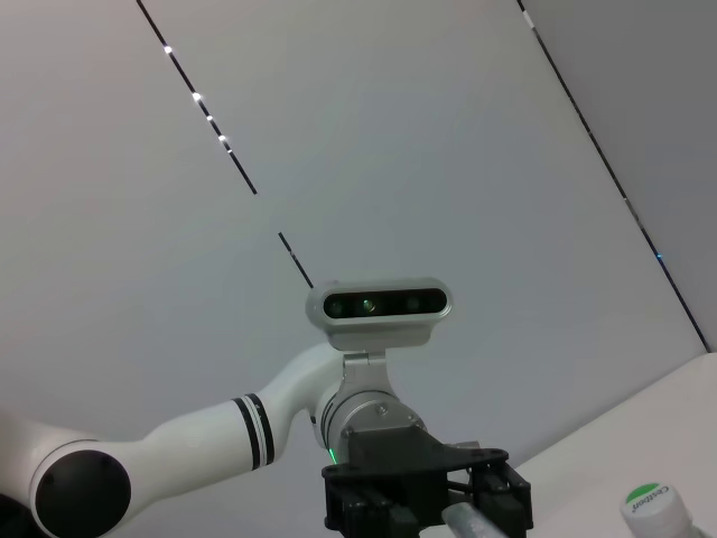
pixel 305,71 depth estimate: 82.6 cm
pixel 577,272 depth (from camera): 87.8 cm
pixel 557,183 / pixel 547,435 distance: 32.9 cm
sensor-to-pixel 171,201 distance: 82.1 cm
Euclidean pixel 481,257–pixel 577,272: 12.7 cm
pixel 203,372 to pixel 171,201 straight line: 21.6 cm
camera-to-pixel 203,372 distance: 85.0 cm
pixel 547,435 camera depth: 89.5 cm
